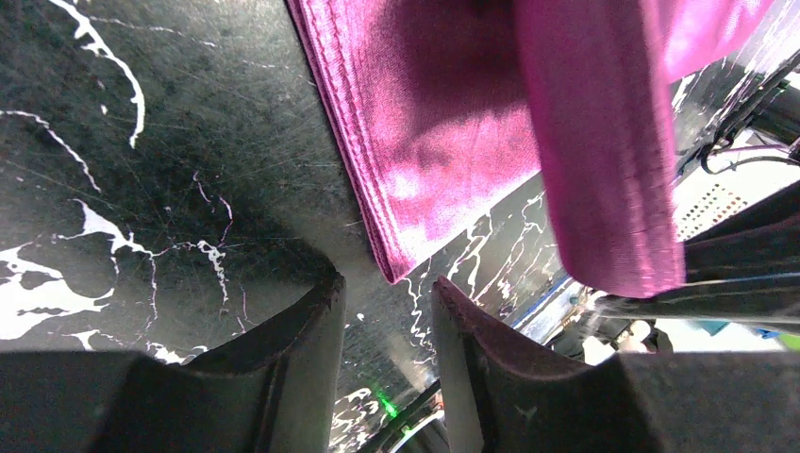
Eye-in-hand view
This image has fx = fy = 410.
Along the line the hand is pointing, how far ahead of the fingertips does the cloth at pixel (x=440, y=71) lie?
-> 20 mm.
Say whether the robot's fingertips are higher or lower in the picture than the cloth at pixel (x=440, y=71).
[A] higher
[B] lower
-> [B]
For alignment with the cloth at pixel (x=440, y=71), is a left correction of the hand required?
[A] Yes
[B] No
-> [B]
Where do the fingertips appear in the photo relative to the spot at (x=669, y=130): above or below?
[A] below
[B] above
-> [A]
